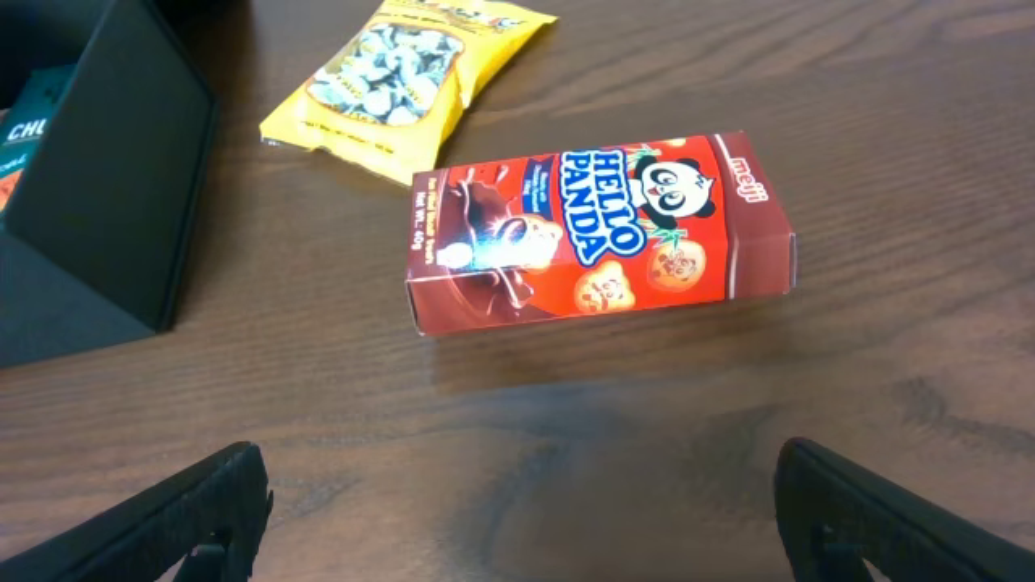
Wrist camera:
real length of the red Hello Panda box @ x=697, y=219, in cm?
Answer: 13.7 centimetres
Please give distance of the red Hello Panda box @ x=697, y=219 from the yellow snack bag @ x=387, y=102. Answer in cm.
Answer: 17.8 centimetres
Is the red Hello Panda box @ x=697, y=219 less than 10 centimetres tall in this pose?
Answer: Yep
